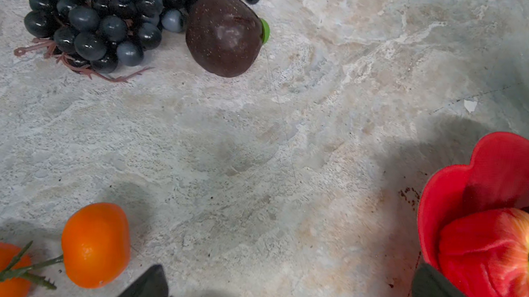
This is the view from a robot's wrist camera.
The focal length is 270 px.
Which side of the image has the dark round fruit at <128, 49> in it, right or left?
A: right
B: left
B
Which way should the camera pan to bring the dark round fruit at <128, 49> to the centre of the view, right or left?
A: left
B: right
A
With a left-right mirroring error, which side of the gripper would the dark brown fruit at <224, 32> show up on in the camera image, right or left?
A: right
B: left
A
